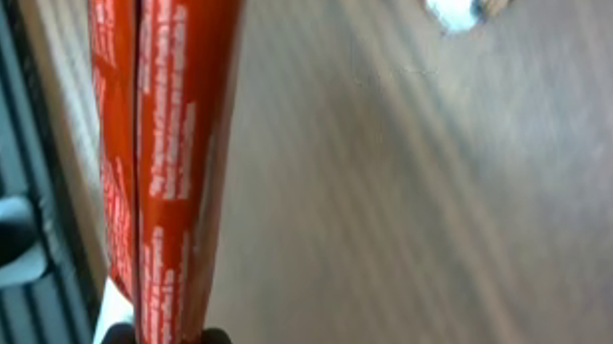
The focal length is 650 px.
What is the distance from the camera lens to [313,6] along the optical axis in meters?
0.317

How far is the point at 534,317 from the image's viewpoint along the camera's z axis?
1.051ft

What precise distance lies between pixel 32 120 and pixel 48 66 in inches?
1.24

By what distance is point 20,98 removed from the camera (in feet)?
1.086

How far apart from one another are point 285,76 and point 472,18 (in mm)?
89

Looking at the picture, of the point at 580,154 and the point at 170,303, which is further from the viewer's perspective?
the point at 580,154

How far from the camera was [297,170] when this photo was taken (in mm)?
326

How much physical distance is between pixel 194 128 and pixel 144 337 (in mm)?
29

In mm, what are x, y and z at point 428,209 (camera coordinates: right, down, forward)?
(55, 17, 321)

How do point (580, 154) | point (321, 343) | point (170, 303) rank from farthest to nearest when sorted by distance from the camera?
point (321, 343), point (580, 154), point (170, 303)

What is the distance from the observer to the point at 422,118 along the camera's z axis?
1.039 feet

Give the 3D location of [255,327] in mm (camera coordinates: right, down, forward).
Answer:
(-27, 79, 337)

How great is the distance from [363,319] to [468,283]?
0.052m

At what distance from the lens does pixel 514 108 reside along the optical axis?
12.27 inches

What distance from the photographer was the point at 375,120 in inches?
12.57

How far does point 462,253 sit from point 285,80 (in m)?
0.115

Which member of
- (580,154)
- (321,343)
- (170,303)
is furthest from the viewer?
(321,343)

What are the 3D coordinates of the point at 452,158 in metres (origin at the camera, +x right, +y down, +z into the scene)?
(0.065, -0.007, 0.317)

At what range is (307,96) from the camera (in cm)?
32.2

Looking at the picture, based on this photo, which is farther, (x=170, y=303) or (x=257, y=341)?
(x=257, y=341)

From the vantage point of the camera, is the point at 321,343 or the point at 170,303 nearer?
the point at 170,303

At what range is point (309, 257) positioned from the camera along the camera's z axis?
1.082 ft

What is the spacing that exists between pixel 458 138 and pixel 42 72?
0.717ft
